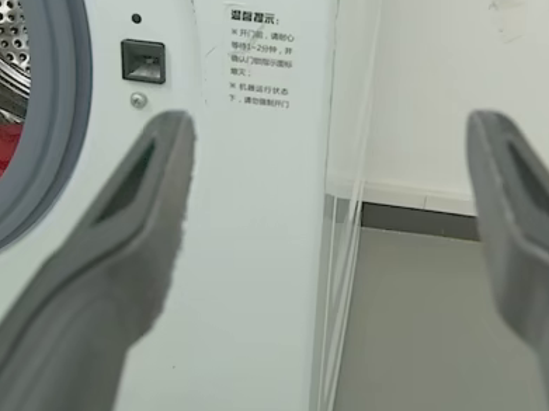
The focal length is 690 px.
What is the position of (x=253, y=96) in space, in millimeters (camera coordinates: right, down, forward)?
(-10, -53, 328)

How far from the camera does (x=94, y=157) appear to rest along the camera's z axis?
39.1 cm

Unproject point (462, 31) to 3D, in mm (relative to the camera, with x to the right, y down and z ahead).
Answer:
(252, -233, 891)

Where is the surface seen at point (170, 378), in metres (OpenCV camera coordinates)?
(-0.062, 0.102, 0.442)

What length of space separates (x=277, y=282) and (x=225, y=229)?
0.042 metres

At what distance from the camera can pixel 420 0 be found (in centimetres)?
88.5

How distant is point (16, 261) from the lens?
446mm

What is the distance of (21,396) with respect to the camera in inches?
2.81

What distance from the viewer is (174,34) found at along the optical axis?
340 millimetres

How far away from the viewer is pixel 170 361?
43.4 cm

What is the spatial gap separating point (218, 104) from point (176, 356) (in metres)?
0.171

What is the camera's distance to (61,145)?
0.390 metres

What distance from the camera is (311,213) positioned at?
358 millimetres

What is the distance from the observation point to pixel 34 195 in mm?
412
